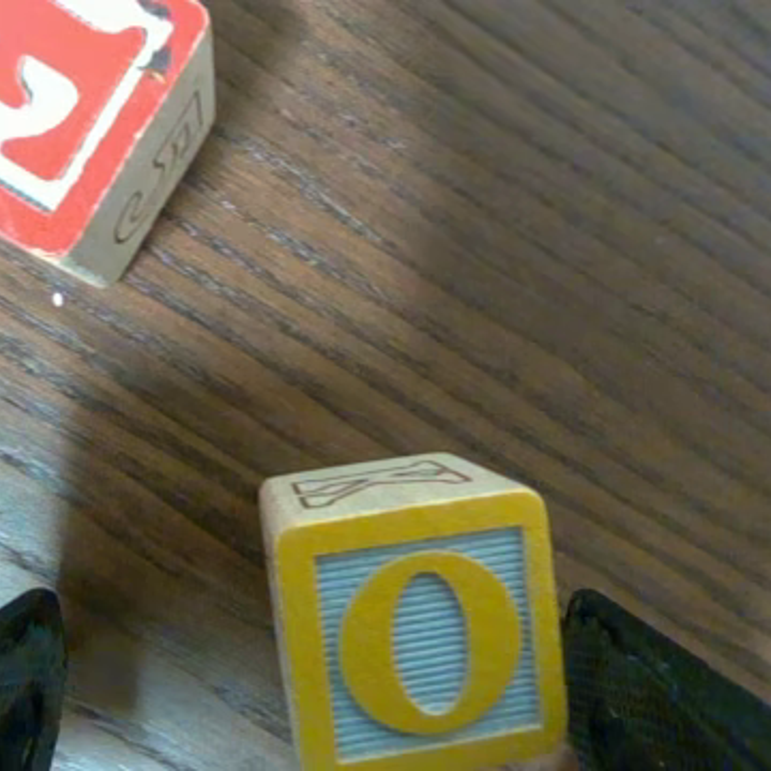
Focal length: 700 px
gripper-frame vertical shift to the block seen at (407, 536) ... up: 2.7 centimeters
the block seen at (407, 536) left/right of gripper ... right
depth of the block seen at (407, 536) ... 7.2 centimeters
